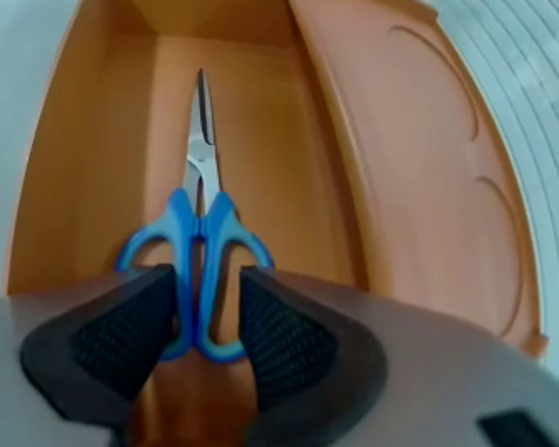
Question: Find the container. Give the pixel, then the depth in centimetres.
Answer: x=57, y=174, 8 cm

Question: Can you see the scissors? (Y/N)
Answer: Y.

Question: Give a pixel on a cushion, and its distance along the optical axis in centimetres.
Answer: Cushion not found.

